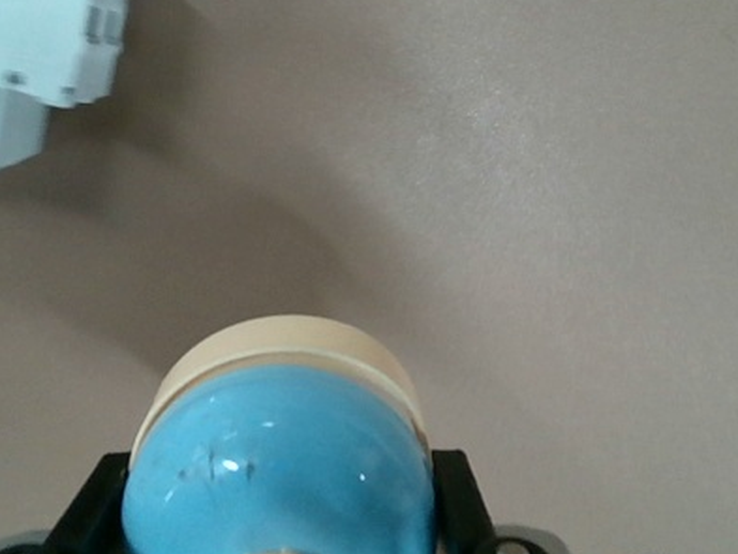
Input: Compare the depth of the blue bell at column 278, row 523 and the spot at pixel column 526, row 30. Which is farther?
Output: the spot at pixel column 526, row 30
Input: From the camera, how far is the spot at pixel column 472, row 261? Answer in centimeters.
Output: 22.4 centimeters
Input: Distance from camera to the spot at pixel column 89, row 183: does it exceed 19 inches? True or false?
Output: false
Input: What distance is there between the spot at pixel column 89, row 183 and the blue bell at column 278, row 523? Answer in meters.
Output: 0.132 meters
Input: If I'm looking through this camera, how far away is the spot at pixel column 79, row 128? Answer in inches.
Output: 8.0 inches
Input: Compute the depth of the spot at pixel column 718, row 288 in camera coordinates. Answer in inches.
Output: 9.1 inches
